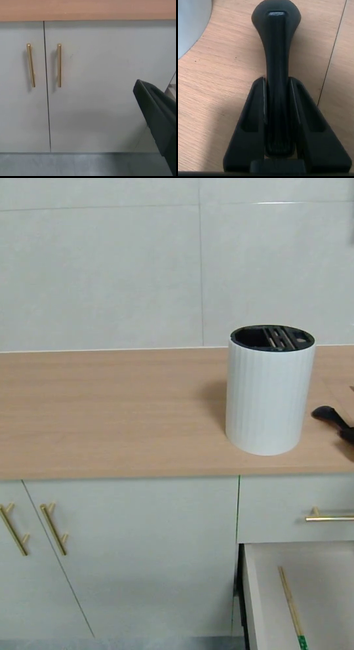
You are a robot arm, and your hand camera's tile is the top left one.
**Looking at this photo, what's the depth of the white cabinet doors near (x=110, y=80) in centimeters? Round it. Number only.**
64

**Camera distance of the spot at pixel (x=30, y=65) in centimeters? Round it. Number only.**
51

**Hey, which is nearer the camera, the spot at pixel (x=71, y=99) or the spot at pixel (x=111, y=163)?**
spot at pixel (x=71, y=99)

